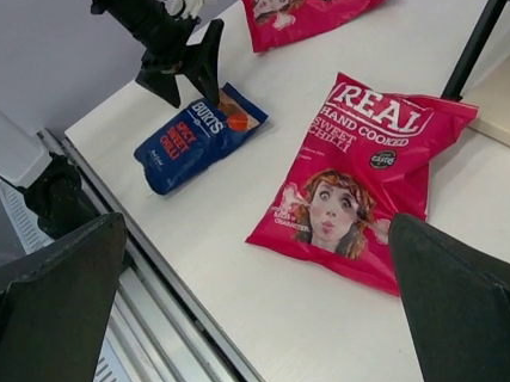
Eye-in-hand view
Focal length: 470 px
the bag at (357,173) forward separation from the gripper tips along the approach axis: 10 inches
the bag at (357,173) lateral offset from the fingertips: 5 inches right
